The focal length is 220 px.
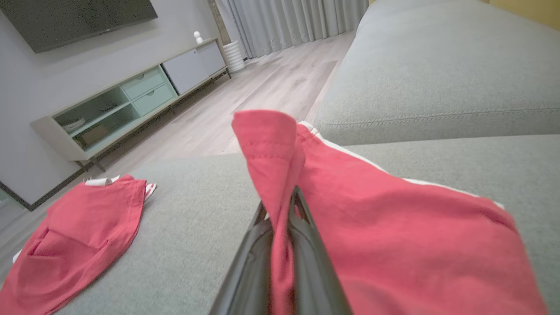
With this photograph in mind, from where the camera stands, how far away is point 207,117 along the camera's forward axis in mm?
1873

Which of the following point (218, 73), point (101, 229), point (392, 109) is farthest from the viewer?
point (218, 73)

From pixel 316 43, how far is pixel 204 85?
163.1 centimetres

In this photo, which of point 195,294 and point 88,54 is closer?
point 195,294

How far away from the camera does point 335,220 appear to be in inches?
6.01

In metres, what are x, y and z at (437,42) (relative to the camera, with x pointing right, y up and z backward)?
(0.398, 0.336, -0.529)

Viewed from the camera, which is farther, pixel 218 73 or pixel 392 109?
pixel 218 73

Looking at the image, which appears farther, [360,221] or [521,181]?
[521,181]

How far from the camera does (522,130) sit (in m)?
0.317

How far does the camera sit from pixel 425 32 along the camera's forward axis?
2.041 feet

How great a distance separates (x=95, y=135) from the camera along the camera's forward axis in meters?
1.739

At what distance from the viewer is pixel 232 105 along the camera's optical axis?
1.908m

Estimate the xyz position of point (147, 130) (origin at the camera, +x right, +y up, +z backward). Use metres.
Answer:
(-1.351, 0.460, -2.174)

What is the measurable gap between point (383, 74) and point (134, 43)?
8.452 feet

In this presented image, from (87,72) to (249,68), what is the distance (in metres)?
1.870

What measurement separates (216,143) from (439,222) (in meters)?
1.377

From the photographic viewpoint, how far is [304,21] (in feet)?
10.053

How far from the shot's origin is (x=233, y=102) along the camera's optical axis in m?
1.987

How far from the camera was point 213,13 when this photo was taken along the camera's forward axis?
109.56 inches

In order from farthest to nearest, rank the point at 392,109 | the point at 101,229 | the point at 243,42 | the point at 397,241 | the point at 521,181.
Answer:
the point at 243,42 > the point at 392,109 > the point at 101,229 > the point at 521,181 > the point at 397,241

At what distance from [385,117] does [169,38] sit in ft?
9.505

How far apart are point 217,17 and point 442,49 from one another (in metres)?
3.188

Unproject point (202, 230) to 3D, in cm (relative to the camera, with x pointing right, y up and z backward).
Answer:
(-9.1, -6.4, -25.0)
